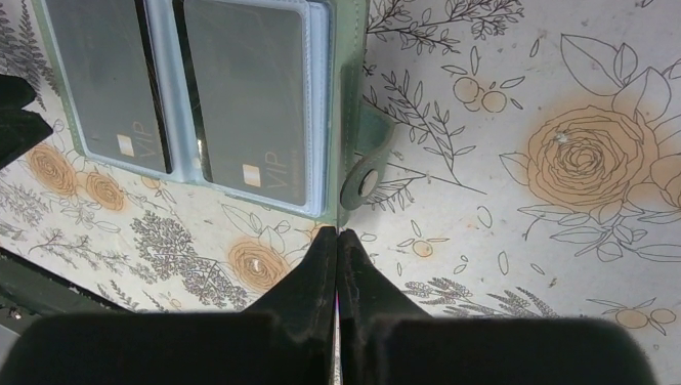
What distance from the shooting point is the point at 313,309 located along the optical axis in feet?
0.266

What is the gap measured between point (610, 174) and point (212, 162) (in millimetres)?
162

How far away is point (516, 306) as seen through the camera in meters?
0.200

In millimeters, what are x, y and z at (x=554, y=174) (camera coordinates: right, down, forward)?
(78, -7, 161)

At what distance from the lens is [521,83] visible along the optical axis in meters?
0.148

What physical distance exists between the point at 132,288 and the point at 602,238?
11.46 inches

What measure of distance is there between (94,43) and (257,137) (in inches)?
3.30

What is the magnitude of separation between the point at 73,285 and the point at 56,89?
18.2cm

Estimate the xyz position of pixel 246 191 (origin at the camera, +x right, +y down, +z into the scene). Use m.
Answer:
(-0.044, 0.000, 0.208)

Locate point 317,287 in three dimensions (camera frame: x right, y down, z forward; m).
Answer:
(-0.005, 0.020, 0.093)

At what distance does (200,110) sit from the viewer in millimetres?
190

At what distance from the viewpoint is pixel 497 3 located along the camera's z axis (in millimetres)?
137

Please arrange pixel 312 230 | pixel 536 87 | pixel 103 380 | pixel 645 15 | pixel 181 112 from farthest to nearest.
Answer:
pixel 312 230 → pixel 181 112 → pixel 536 87 → pixel 645 15 → pixel 103 380

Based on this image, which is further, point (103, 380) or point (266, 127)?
point (266, 127)

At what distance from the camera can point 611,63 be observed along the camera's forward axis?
0.135 meters

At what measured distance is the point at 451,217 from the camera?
7.35 inches

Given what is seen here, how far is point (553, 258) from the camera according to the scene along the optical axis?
180 millimetres

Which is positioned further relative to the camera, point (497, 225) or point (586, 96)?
point (497, 225)

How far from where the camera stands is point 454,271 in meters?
0.202

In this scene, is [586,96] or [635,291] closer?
[586,96]

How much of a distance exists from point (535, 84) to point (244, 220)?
0.153 metres

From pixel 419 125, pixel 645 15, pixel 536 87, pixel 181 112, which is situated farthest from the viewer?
pixel 181 112

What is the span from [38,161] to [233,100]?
0.171m
